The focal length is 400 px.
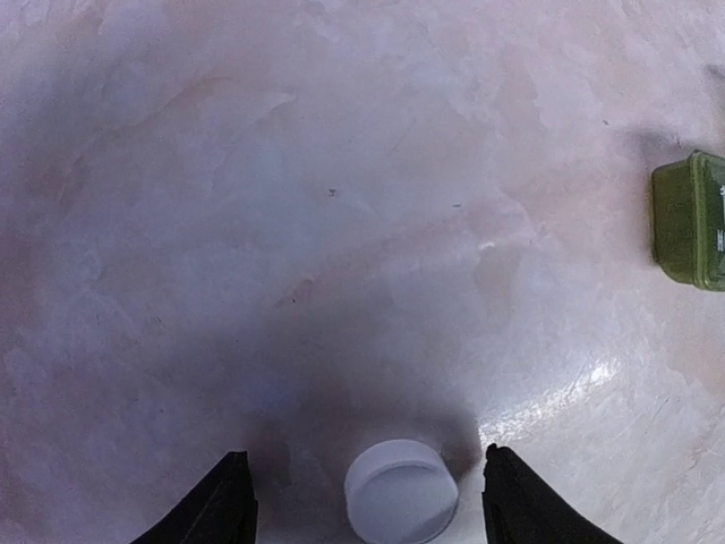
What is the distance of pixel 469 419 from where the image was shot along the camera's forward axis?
102 mm

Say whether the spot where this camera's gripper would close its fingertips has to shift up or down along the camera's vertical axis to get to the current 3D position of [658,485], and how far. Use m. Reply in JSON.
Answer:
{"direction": "down", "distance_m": 0.030}

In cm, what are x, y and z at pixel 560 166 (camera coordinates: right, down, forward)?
(5.7, -3.1, 10.5)

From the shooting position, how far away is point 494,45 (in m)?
0.104

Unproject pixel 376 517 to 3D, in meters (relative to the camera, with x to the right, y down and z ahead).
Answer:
(0.003, 0.052, 0.075)

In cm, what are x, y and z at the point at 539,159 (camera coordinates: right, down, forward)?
(5.0, -3.2, 10.4)

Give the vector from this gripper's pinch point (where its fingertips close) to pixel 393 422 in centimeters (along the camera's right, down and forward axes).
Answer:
(0.7, -1.2, 0.6)

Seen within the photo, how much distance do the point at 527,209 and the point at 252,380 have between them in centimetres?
8.7

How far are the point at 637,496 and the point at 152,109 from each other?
206mm

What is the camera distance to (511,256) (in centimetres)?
10.3

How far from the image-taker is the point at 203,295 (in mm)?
97

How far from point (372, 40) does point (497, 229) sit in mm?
64

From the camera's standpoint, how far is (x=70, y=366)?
0.304 feet

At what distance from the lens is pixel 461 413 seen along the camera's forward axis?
0.333ft

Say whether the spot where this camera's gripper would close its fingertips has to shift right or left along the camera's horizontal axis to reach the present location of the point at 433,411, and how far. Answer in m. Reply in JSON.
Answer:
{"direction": "right", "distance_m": 0.017}

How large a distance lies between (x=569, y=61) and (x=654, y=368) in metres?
0.105

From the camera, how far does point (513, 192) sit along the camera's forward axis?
4.07 inches

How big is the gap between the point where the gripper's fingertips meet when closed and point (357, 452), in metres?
0.006

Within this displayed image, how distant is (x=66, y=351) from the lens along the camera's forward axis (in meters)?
0.093

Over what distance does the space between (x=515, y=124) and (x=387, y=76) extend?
1.52 inches

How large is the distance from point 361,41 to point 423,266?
66mm

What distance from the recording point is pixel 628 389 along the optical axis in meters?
0.106
